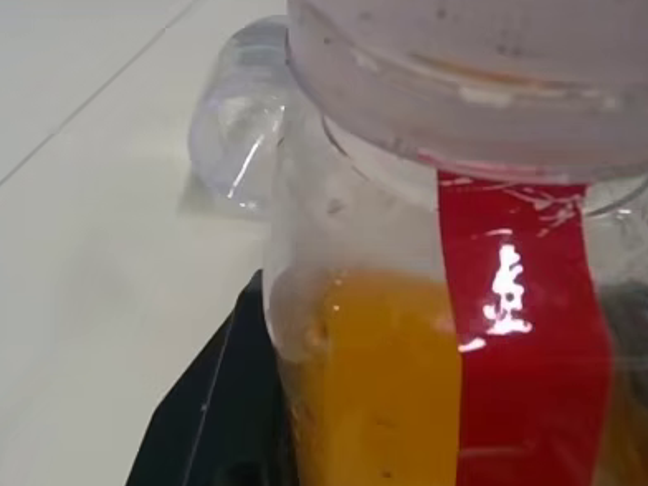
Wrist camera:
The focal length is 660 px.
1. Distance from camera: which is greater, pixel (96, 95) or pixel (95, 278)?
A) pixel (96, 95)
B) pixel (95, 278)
A)
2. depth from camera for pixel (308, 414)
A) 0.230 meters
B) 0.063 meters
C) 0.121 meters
B)
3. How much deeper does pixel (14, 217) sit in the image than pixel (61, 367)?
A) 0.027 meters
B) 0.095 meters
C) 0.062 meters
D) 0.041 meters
C)
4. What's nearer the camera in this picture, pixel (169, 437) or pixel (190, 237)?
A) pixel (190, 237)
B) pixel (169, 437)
B)
